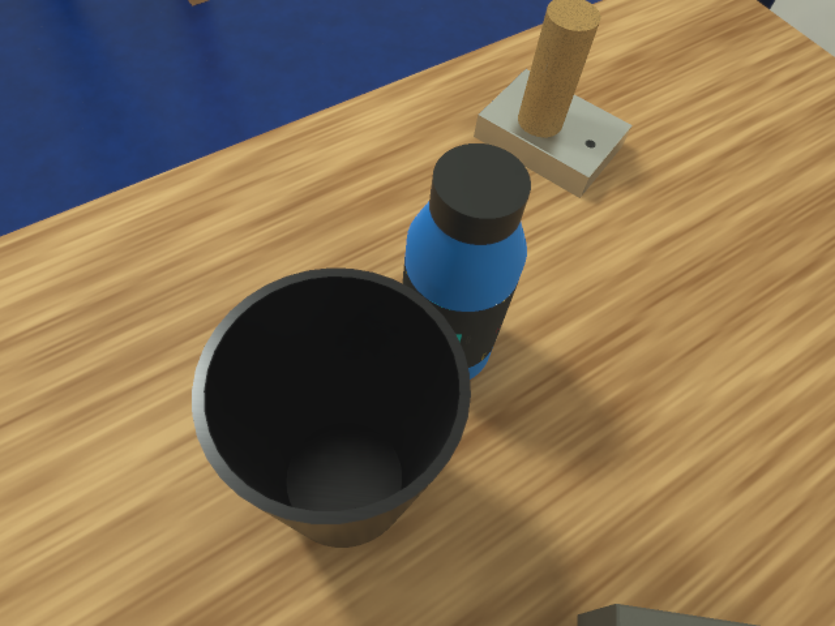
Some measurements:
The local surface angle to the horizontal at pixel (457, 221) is 90 degrees.
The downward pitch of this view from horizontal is 60 degrees.
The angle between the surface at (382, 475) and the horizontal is 0 degrees.
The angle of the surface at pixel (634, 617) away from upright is 90 degrees.
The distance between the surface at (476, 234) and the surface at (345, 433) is 10.8 cm.
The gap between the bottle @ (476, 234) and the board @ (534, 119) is 9.3 cm.
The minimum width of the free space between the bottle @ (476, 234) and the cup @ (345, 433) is 2.0 cm.
